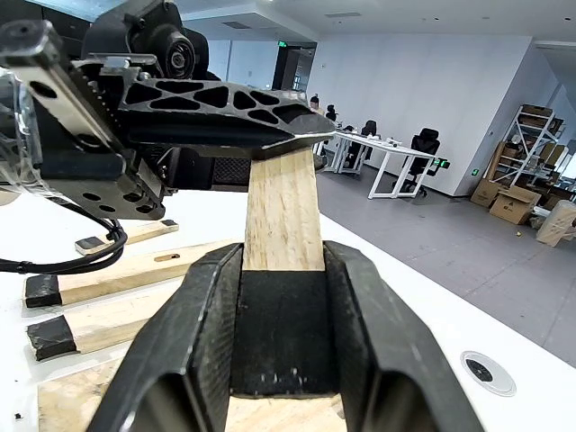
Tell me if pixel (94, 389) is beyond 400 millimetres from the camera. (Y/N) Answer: N
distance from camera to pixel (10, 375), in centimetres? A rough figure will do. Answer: 19 centimetres
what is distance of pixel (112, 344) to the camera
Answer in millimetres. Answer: 235 millimetres
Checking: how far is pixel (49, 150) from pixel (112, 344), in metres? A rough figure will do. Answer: 0.19 metres
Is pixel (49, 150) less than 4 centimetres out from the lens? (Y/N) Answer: N
